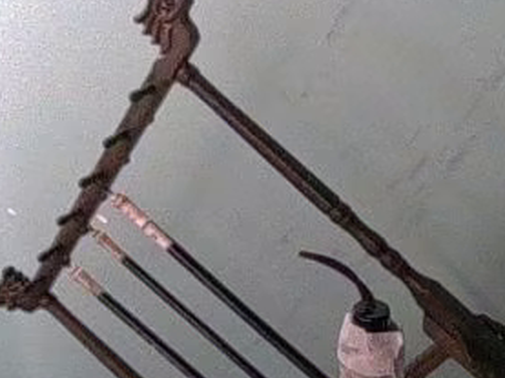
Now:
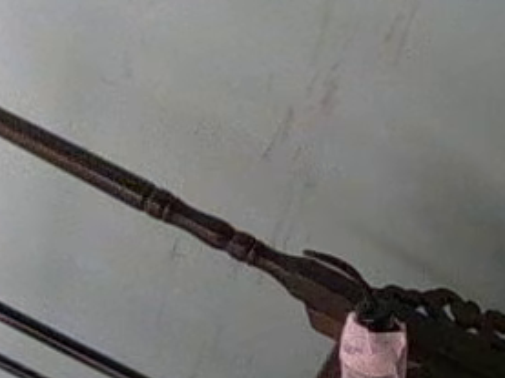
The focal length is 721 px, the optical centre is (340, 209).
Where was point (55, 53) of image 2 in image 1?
[252, 63]
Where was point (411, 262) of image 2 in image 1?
[478, 296]
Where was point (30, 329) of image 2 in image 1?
[198, 274]
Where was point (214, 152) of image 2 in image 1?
[351, 171]
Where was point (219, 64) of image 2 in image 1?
[382, 110]
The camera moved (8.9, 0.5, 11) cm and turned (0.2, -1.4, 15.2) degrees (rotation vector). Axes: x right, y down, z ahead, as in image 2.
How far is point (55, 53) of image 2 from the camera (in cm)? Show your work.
Same point in image 1: (252, 63)
Lens distortion: small
With the camera's turn undone = (252, 63) rotated by (-0.2, 1.4, -15.2) degrees = (235, 92)
Parallax in x = 235 − 55 = 180 px
Pixels from centre = 235 − 340 = -105 px
Depth = (focal length × move right − pixels from centre × move ahead) / parallax = (721 × 8.9 − (-105) × 11) / 180 = (6416.9 − (-1155)) / 180 = 7571.9 / 180 = 42.1 cm
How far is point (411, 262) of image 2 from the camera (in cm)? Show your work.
Same point in image 1: (478, 296)
Lens distortion: small
With the camera's turn undone = (478, 296) rotated by (-0.2, 1.4, -15.2) degrees = (515, 257)
Parallax in x = 515 − 411 = 104 px
Pixels from centre = 515 − 340 = 175 px
Depth = (focal length × move right − pixels from centre × move ahead) / parallax = (721 × 8.9 − 175 × 11) / 104 = (6416.9 − 1925) / 104 = 4491.9 / 104 = 43.2 cm
